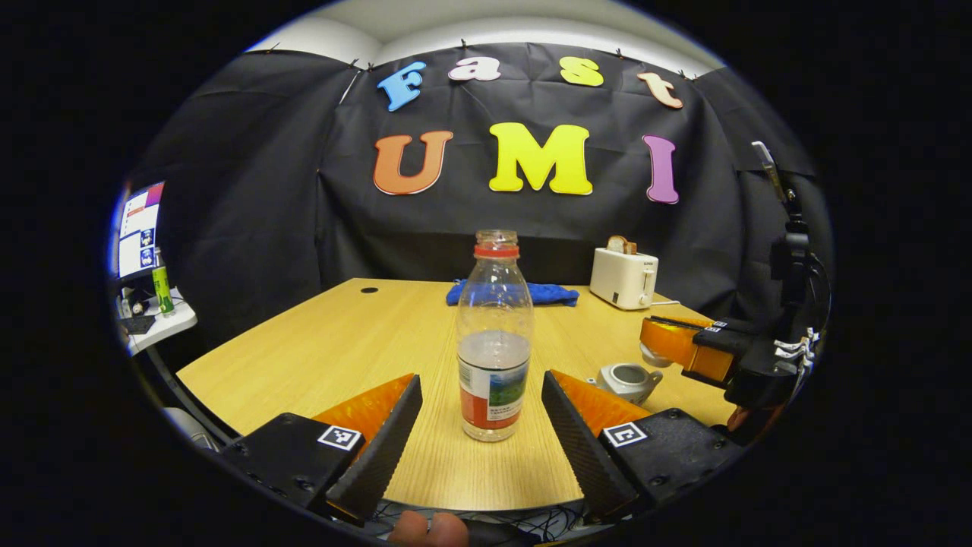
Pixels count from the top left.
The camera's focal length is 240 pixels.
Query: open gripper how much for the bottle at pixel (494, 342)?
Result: 54 millimeters
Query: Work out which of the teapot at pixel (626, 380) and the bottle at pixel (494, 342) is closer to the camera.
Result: the bottle
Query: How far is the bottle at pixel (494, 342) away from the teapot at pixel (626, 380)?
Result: 162 millimeters
